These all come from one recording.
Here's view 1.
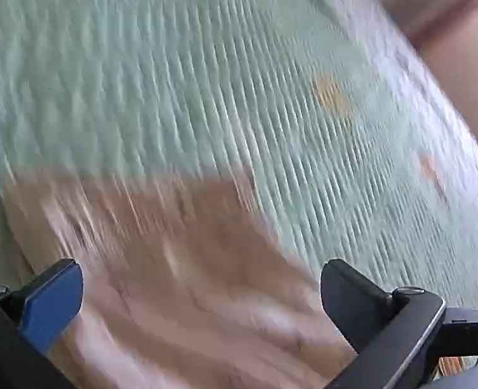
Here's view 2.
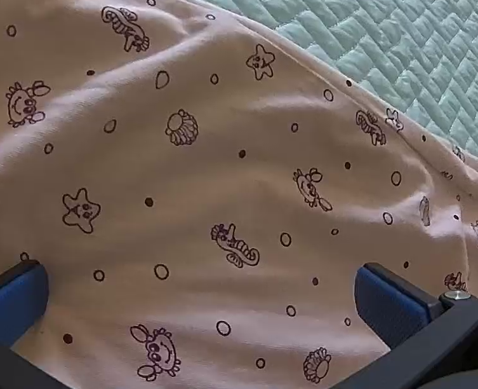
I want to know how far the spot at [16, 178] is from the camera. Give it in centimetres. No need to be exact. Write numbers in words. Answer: Thirteen centimetres.
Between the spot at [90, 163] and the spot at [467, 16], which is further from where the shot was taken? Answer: The spot at [467, 16].
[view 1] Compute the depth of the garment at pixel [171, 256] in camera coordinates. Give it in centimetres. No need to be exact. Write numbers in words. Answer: Twenty-five centimetres.
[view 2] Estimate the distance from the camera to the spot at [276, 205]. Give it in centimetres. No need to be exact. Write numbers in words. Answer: Seventeen centimetres.
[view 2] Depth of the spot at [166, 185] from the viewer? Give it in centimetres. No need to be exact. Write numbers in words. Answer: Fifteen centimetres.
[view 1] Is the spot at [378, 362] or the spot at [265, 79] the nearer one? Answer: The spot at [378, 362].
